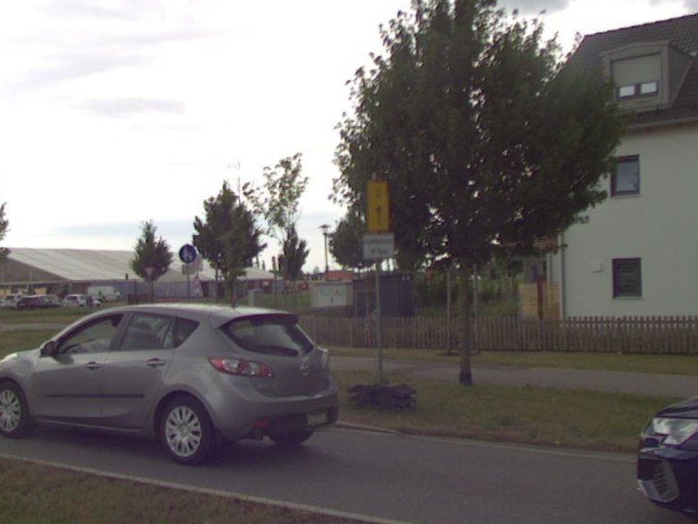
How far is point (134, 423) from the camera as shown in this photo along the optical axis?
8.64 metres

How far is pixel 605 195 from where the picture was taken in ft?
51.7

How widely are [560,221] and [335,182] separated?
356cm

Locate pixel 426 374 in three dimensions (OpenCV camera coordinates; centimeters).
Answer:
(147, 217, 1891)

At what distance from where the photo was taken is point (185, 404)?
8.53m

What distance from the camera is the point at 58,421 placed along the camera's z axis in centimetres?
929

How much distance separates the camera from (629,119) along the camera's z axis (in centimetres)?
1494

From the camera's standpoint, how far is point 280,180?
40685mm

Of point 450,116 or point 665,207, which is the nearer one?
point 450,116

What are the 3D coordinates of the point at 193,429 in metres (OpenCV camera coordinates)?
(-1.39, 1.46, 8.21)

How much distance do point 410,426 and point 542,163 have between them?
5973 mm

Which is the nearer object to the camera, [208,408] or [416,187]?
[208,408]

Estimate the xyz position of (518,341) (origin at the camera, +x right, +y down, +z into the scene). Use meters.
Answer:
(4.44, 2.09, 26.16)

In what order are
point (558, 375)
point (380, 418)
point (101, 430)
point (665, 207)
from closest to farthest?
point (101, 430), point (380, 418), point (558, 375), point (665, 207)

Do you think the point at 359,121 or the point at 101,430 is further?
the point at 359,121

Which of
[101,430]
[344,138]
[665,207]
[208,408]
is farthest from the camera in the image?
[665,207]

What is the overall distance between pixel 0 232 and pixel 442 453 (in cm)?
2286

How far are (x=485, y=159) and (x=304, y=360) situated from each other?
23.7 feet

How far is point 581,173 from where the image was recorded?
15.1 m

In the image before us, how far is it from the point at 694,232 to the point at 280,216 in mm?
17214

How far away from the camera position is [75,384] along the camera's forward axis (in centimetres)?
900

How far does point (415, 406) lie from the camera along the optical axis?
39.8 feet

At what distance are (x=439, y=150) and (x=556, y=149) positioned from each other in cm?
168
